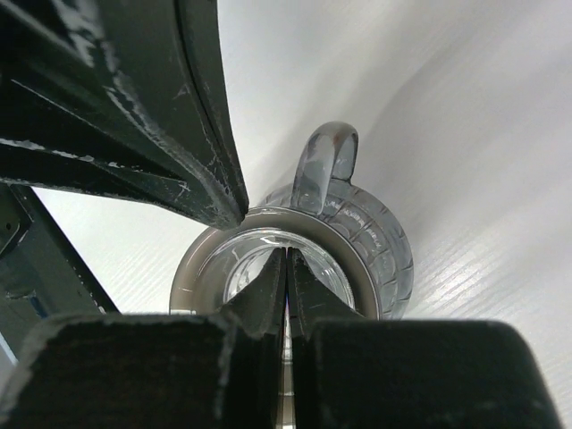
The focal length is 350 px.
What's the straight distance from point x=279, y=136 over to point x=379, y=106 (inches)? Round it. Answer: around 3 inches
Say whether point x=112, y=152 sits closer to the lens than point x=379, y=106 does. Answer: yes
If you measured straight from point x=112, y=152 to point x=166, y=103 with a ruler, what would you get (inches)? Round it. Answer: around 1 inch
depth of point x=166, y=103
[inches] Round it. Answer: around 3 inches
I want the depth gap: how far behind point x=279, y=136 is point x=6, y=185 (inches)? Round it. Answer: around 3 inches
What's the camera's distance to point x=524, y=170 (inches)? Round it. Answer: around 7 inches
